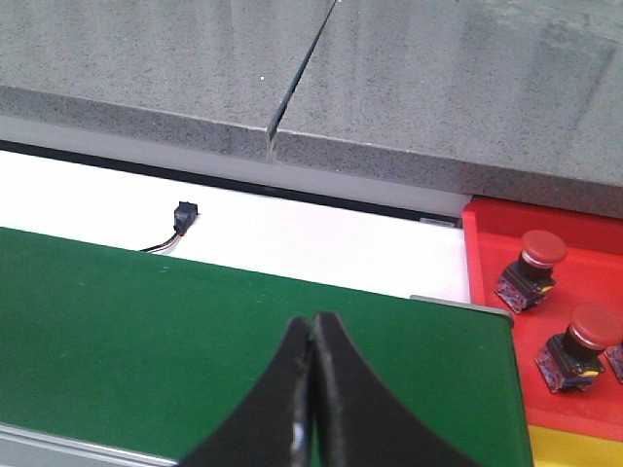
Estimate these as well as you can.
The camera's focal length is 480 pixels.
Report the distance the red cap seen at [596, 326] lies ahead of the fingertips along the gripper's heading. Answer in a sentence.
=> Only counting the approach direction, the red cap seen at [596, 326] is forward of the fingertip plane by 208 millimeters.
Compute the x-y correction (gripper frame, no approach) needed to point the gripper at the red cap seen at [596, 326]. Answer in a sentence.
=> The sideways and vertical offset from the gripper's axis to the red cap seen at [596, 326] is 205 millimeters to the right and 124 millimeters down.
